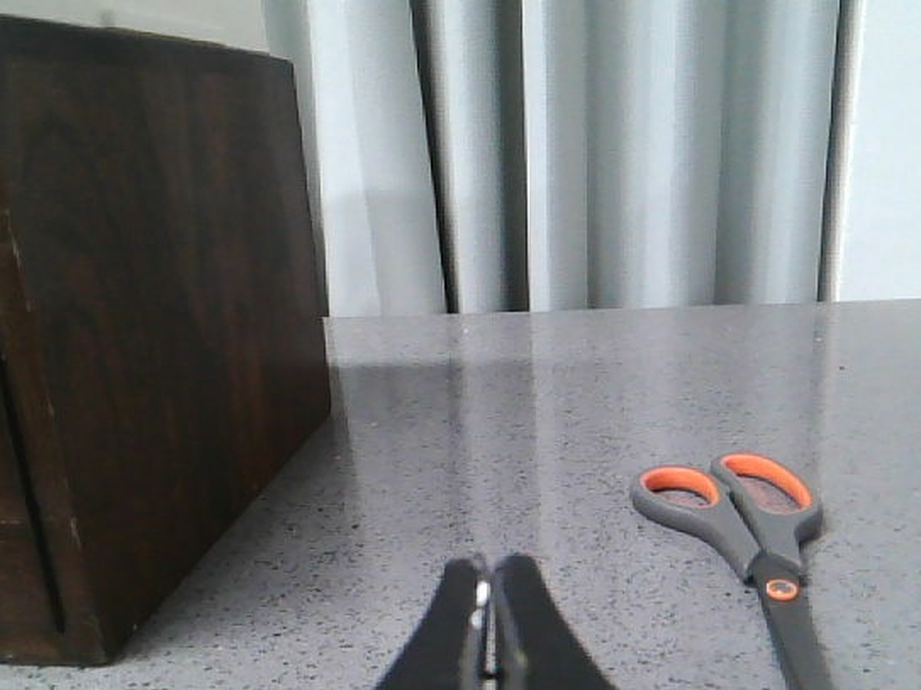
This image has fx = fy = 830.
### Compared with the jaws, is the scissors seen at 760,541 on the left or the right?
right

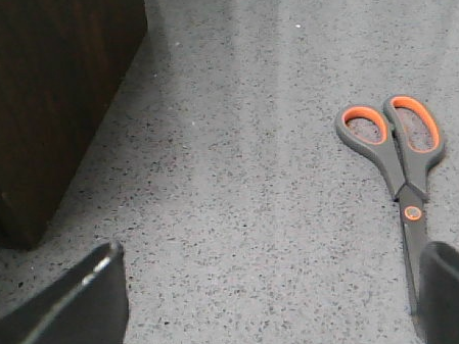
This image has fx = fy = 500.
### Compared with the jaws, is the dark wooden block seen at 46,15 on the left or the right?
left

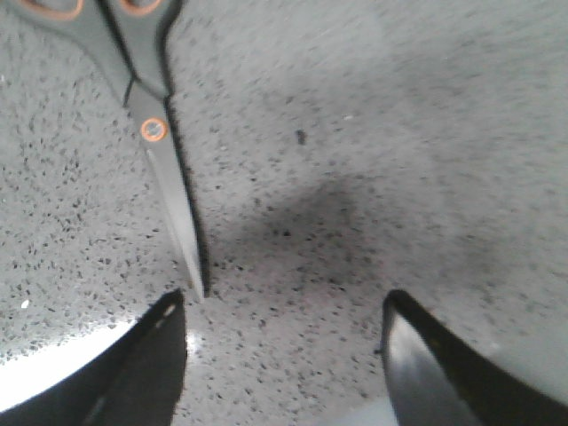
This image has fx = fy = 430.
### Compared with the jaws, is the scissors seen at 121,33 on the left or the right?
left

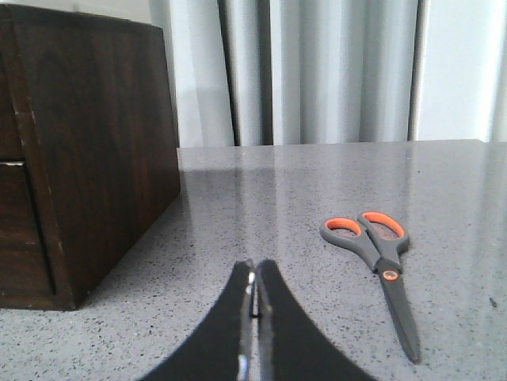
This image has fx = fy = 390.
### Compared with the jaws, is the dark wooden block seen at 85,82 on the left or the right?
left

